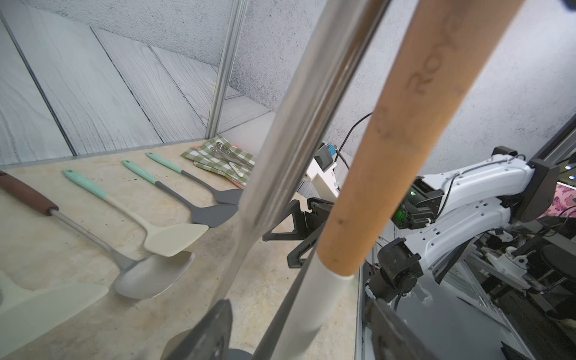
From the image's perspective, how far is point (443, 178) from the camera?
0.36m

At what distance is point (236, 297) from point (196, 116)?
643 mm

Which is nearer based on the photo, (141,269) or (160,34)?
(141,269)

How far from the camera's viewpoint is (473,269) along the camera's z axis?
3.126 ft

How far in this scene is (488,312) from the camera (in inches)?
27.21

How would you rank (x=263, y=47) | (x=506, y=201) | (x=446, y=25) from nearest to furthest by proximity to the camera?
(x=446, y=25), (x=506, y=201), (x=263, y=47)

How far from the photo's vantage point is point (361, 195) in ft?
0.23

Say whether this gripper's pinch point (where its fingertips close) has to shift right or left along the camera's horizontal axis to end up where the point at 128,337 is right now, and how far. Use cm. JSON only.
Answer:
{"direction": "left", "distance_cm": 21.3}

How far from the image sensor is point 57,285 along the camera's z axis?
0.869 ft

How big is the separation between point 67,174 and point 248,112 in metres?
0.55

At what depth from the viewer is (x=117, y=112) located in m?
0.51

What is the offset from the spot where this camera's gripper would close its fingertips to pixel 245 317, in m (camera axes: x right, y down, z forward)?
(-0.083, 0.147, 0.240)

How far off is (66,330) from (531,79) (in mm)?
1040

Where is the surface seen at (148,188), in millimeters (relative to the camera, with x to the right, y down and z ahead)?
(-340, -5, 466)

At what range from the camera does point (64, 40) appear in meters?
0.38

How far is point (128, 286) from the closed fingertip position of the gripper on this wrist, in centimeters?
31.0

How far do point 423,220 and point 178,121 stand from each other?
2.460 feet

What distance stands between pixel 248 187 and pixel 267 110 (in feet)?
2.47

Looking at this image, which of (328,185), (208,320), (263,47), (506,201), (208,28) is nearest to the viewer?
(208,320)

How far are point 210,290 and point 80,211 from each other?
0.27m

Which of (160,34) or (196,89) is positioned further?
(196,89)

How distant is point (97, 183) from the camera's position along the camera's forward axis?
0.41 metres

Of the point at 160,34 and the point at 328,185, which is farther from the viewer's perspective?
the point at 160,34

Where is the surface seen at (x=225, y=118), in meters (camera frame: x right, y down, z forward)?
(-0.288, -0.281, 0.837)

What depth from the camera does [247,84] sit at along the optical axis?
772 millimetres

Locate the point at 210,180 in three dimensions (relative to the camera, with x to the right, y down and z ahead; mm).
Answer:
(-247, -27, 590)

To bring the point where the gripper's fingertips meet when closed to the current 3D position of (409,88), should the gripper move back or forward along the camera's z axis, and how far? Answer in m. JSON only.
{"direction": "back", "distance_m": 0.039}
